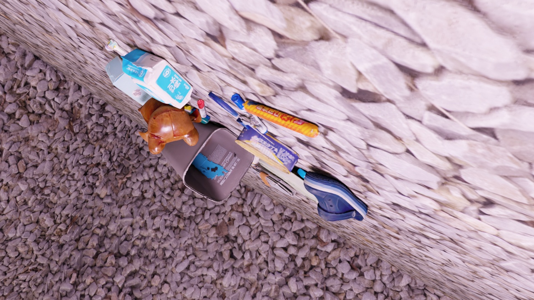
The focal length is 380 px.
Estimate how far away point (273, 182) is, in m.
1.177
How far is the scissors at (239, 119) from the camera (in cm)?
76.6
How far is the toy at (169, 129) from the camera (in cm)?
89.1
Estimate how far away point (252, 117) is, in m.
0.726
